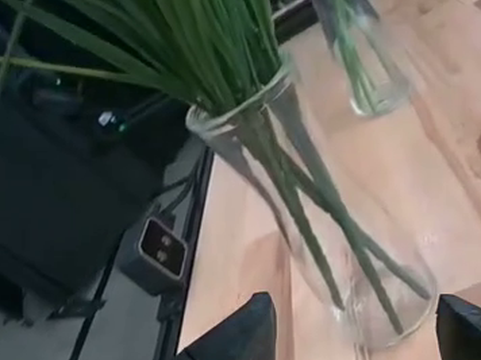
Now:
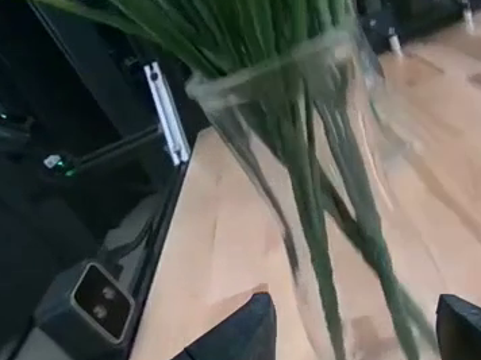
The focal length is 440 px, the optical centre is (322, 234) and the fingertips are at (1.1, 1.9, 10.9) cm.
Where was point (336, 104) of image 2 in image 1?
[292, 115]
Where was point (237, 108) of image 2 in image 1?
[229, 134]
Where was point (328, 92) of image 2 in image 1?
[285, 108]
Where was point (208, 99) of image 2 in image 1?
[210, 129]
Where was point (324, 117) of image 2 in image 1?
[285, 125]
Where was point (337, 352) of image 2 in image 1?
[329, 285]
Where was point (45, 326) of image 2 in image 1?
[122, 269]
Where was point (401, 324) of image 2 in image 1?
[364, 261]
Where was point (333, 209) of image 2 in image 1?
[301, 185]
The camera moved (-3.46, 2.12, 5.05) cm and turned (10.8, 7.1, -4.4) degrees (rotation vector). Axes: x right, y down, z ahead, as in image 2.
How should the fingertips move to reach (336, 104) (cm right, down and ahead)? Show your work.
In image 1: (292, 115)
Lens distortion: small
Without the rotation = (292, 115) rotated by (-10.8, -7.1, 4.4) degrees = (244, 196)
Shift in x = 244 - 336 = -92 px
Pixels from centre = 244 - 322 = -78 px
Depth = (focal length · move right - pixels from centre · move ahead) / shift = (440 · (-3.46) - (-78) · 5.05) / (-92) = (-1522.4 - (-393.9)) / (-92) = -1128.5 / (-92) = 12.3 cm
Right of the camera = (x - centre x) · depth / focal length = (336 - 322) · 12.3 / 440 = 0.4 cm
Down from the camera = (y - centre y) · depth / focal length = (104 - 234) · 12.3 / 440 = -3.6 cm
Offset = (right, down, depth) - fingertips = (0.4, -3.6, 12.3) - (1.1, 1.9, 10.9) = (-0.7, -5.5, 1.4) cm
Between the fingers? no
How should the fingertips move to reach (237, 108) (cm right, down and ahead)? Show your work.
In image 1: (229, 134)
Lens distortion: small
Without the rotation = (229, 134) rotated by (-10.8, -7.1, 4.4) degrees = (178, 208)
Shift in y = 208 - 108 = 100 px
Pixels from centre = 208 - 234 = -26 px
Depth = (focal length · move down - pixels from centre · move ahead) / shift = (440 · 2.12 - (-26) · 5.05) / 100 = (932.8 - (-131.3)) / 100 = 1064.1 / 100 = 10.6 cm
Right of the camera = (x - centre x) · depth / focal length = (237 - 322) · 10.6 / 440 = -2.0 cm
Down from the camera = (y - centre y) · depth / focal length = (108 - 234) · 10.6 / 440 = -3.0 cm
Offset = (right, down, depth) - fingertips = (-2.0, -3.0, 10.6) - (1.1, 1.9, 10.9) = (-3.1, -4.9, -0.3) cm
Between the fingers? no
